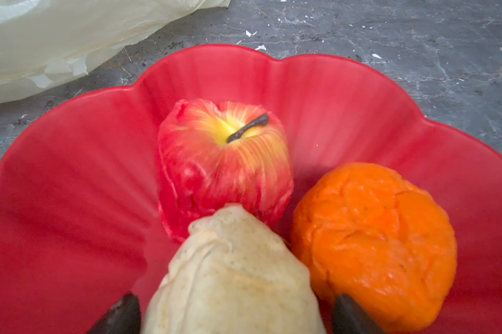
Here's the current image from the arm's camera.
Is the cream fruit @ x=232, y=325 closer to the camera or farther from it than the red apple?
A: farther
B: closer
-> B
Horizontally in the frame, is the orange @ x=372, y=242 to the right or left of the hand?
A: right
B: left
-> A
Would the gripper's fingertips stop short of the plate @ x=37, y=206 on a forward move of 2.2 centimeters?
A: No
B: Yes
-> B
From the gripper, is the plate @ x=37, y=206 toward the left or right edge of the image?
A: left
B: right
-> A
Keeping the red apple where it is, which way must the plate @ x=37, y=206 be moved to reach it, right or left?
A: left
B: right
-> B
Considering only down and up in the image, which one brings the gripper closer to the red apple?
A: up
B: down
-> A
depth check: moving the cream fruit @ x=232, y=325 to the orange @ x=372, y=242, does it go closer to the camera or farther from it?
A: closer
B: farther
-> B
